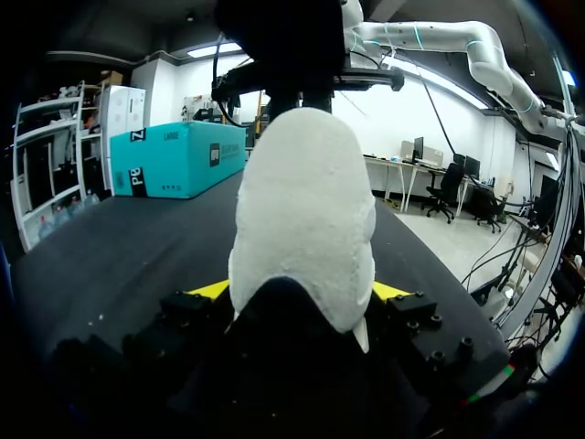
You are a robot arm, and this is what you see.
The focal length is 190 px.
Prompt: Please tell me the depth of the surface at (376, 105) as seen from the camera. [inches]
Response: 103.2

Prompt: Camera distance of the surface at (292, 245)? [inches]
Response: 2.7

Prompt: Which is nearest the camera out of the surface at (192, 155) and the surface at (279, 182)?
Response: surface at (279, 182)

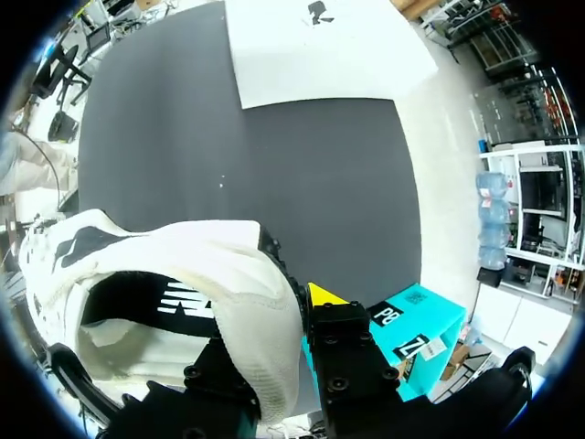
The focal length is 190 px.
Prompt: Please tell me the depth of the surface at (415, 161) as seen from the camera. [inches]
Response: 12.9

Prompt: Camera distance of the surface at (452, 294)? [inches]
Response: 11.9

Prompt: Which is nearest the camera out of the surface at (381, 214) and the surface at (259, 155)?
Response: surface at (259, 155)

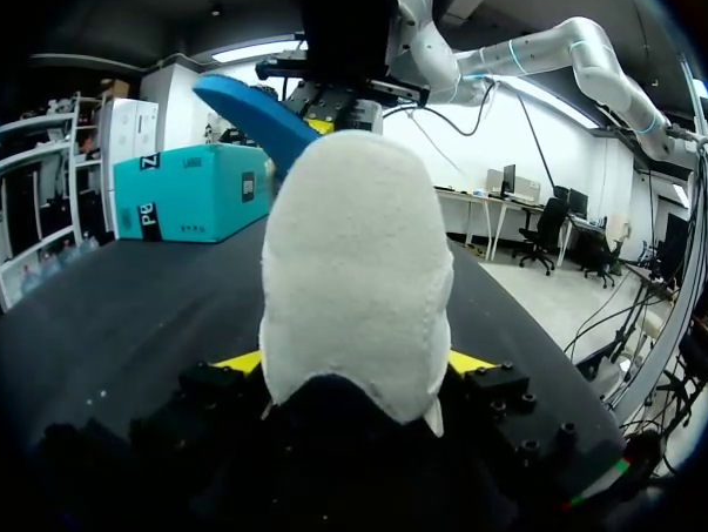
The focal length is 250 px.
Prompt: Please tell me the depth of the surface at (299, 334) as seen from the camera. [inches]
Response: 2.4

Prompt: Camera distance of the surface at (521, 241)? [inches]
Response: 120.7

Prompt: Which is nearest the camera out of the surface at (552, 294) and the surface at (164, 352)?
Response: surface at (164, 352)

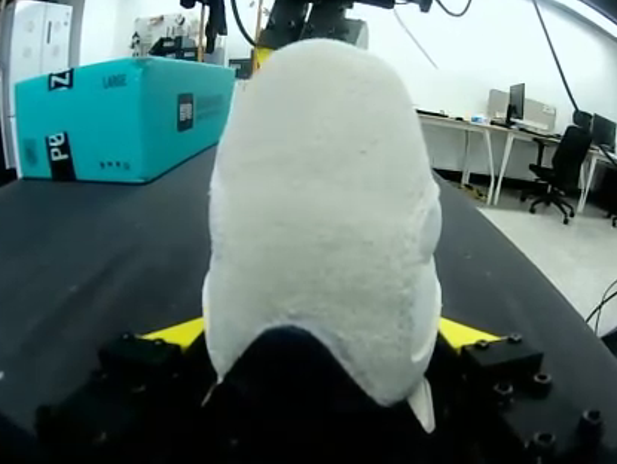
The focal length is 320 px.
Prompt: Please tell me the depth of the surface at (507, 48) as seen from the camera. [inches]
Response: 95.2

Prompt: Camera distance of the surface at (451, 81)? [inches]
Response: 105.3

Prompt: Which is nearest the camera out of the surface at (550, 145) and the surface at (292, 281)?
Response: surface at (292, 281)

